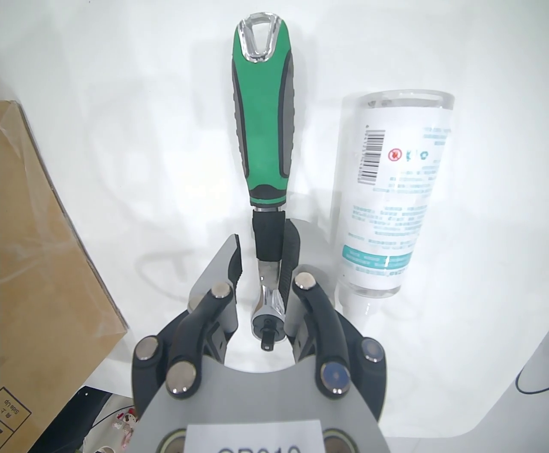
Identify the one closer to the camera: the surface at (231,359) or the surface at (348,397). surface at (348,397)
Estimate how far from the lens the surface at (119,210) is. Answer in cm. Digits only. 16.4
In this photo, does the surface at (430,348) lie less than 40 centimeters from the point the shot was taken from? (yes/no) Yes
Camera-to-surface at (104,150) range in cm? Digits only. 14.3
How far does the surface at (475,425) lie from the point of view of this shot in cm? Digits only. 20.3
What's the range from the camera to the surface at (84,176) in cm? Digits only. 15.6
Work out how far the surface at (475,425) is from the surface at (348,397). Answer in cm. Digits only. 31.1
